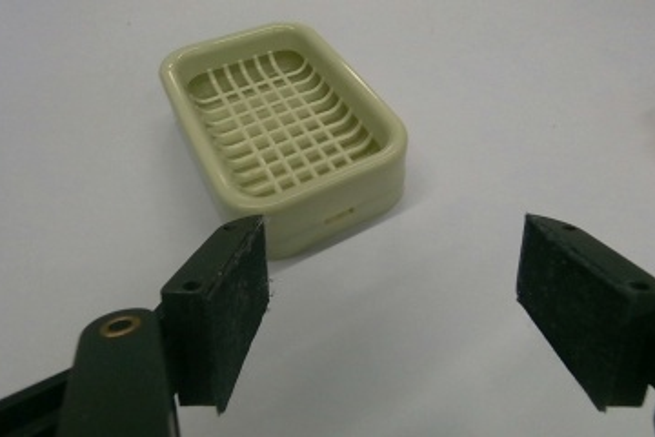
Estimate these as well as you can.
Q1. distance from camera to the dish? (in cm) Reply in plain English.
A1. The estimated depth of the dish from the camera is 19.3 centimetres.

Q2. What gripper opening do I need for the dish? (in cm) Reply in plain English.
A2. The width across the dish works out to 8.3 centimetres.

